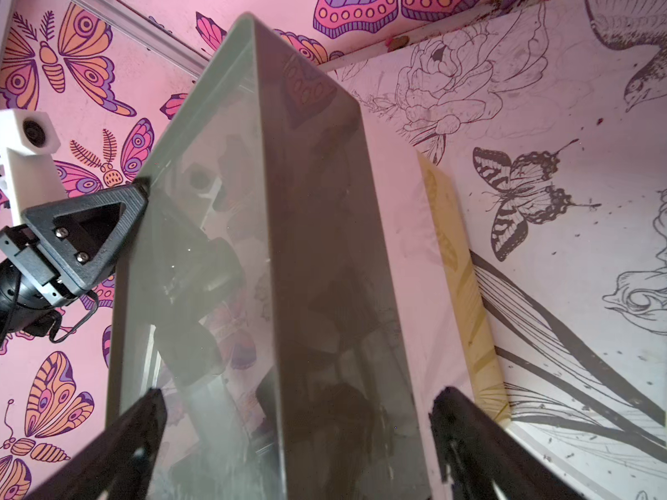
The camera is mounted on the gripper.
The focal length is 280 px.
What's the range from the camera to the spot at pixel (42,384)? 483 millimeters.
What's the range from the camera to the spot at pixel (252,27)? 111 millimeters.
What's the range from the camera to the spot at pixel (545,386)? 216 millimeters.
